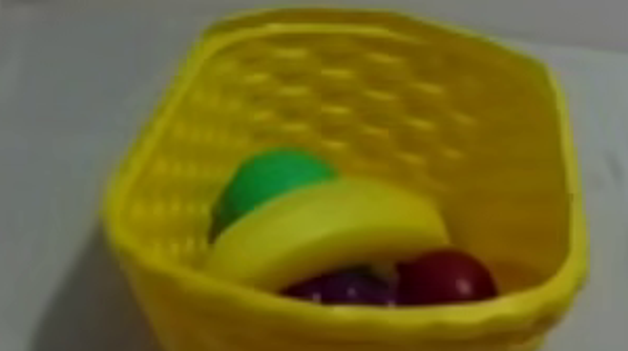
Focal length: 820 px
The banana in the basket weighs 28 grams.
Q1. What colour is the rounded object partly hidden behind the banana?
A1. It is green.

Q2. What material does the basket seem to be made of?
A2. Moulded plastic

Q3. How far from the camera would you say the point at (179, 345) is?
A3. Approx. 11.5 in

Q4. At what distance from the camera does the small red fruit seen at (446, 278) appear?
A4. Approx. 13.6 in

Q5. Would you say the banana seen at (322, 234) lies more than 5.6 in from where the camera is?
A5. Yes

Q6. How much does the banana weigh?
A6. 28 grams

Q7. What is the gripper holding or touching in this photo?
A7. Nothing; no gripper is in view

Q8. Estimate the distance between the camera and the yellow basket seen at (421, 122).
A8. Approx. 17.7 in

